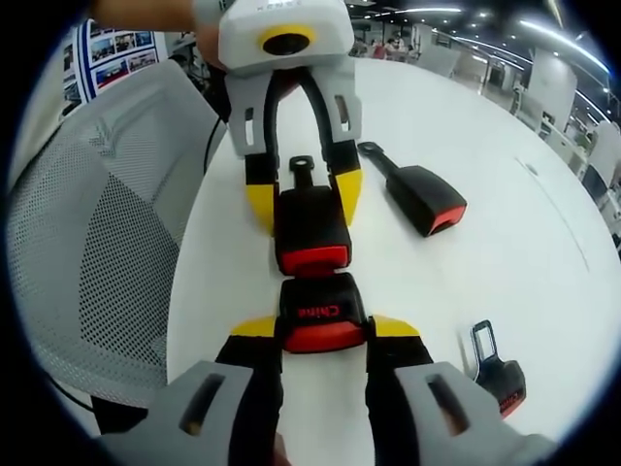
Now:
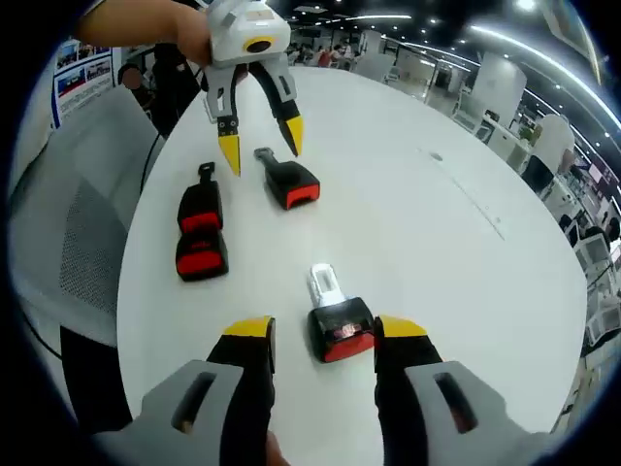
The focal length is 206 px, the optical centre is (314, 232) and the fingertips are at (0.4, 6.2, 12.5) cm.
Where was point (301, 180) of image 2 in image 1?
[446, 197]
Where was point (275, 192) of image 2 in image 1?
[408, 209]
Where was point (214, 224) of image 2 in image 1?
[340, 262]
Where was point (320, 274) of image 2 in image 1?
[482, 336]
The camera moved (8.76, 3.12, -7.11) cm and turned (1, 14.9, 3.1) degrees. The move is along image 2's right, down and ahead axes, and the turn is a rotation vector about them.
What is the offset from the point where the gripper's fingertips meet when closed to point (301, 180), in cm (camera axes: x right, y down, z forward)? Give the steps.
Same point in image 1: (446, 197)
Lens distortion: too large to triangulate
Depth ≈ 24.6 cm
Right of the camera ≈ -1.6 cm
Down from the camera ≈ -6.5 cm
Offset = (right, down, depth) − fingertips = (-1.6, -6.5, 24.6) − (0.4, 6.2, 12.5) = (-2.0, -12.7, 12.1) cm
Would the fingertips close on that exact spot? no
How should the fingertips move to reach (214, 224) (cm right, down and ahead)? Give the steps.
Same point in image 1: (340, 262)
Lens distortion: too large to triangulate
Depth ≈ 19.5 cm
Right of the camera ≈ -10.3 cm
Down from the camera ≈ -0.8 cm
Offset = (right, down, depth) − fingertips = (-10.3, -0.8, 19.5) − (0.4, 6.2, 12.5) = (-10.7, -7.0, 7.0) cm
Would the fingertips close on that exact spot? no
